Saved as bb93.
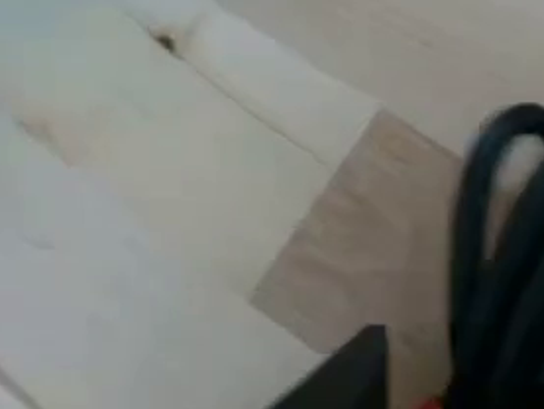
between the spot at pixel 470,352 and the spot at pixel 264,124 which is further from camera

The spot at pixel 264,124.

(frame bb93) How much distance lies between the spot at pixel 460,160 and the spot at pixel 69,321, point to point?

3.1 in.

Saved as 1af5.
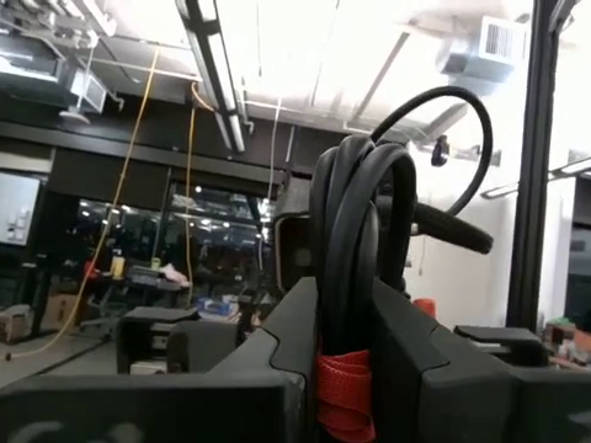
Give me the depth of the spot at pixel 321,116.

182.0 in.

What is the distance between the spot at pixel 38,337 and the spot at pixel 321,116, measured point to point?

154.0 in.

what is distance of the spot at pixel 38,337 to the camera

164.0 in.

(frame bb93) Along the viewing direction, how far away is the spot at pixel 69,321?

5.1 in.

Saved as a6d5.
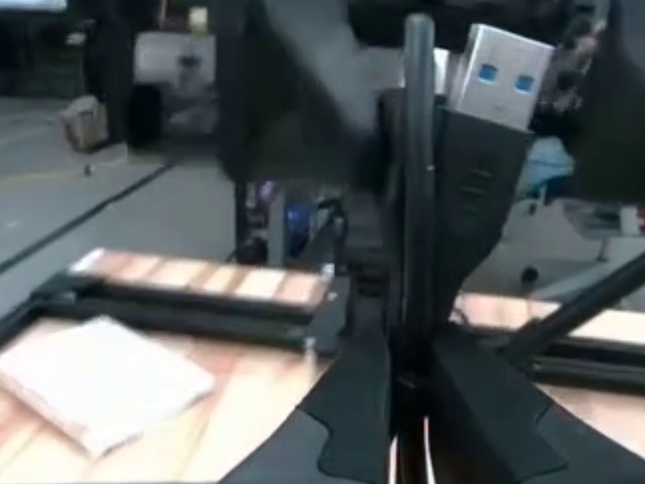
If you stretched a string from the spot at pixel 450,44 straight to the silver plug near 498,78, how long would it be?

2.8 in.

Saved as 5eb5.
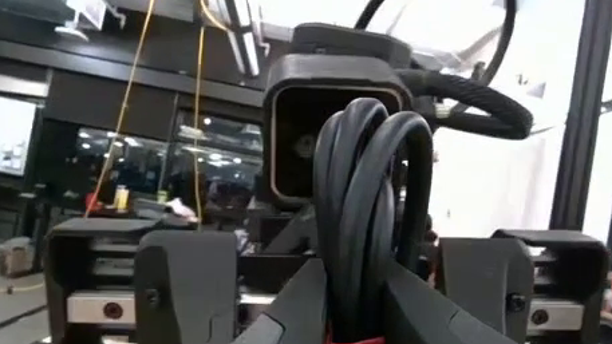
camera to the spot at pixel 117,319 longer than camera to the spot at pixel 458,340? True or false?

True.

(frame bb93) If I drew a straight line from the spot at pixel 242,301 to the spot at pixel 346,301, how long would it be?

0.8 in.

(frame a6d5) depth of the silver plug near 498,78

4.2 in.

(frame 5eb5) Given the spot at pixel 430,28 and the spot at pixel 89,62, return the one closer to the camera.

The spot at pixel 430,28.

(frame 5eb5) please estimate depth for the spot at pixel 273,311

2.9 in.

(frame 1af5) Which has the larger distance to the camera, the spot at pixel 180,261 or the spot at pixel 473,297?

The spot at pixel 180,261.

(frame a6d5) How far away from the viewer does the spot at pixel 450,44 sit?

6.8 in.

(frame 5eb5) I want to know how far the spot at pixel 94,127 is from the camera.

186.9 in.

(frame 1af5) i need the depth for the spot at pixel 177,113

197.2 in.

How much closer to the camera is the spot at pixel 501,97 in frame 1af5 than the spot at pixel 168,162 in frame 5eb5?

64.2 in.

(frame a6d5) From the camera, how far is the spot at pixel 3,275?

109.5 in.

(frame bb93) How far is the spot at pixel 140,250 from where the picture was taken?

5.0 in.

